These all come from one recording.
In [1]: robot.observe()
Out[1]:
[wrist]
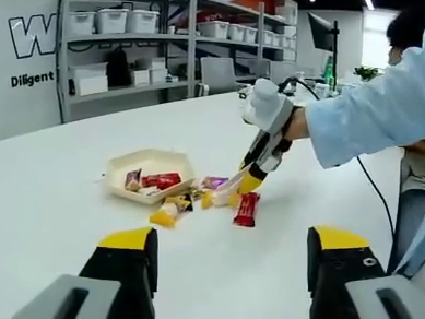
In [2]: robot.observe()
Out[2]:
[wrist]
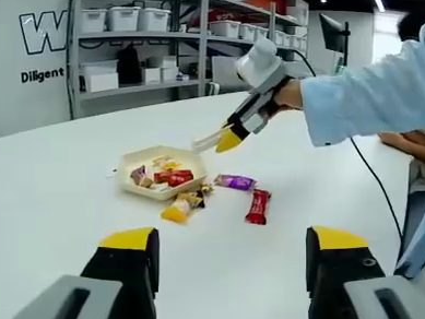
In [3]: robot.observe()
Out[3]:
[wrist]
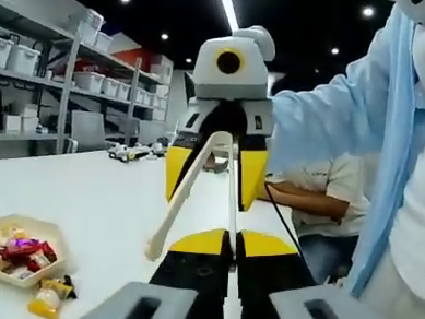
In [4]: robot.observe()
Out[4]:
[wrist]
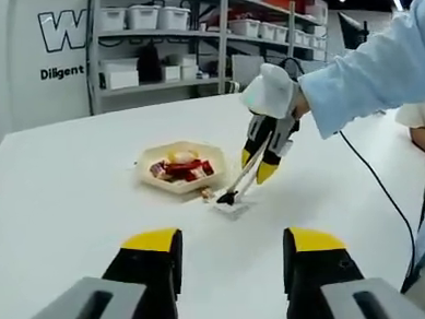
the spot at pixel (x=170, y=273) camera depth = 8.1 centimetres
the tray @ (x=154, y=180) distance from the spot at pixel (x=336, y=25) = 566.1 centimetres
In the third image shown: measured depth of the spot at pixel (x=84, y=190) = 69.6 centimetres
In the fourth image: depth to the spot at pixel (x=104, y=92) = 191.8 centimetres
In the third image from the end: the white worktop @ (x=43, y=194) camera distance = 41.6 centimetres
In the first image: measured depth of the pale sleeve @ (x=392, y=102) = 25.8 centimetres
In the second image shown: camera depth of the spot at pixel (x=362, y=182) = 49.0 centimetres
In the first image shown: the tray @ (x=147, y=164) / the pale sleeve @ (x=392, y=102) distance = 54.0 centimetres
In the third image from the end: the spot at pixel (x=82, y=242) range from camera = 32.1 centimetres
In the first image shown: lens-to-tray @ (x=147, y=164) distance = 57.4 centimetres
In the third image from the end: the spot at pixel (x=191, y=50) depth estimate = 301.9 centimetres
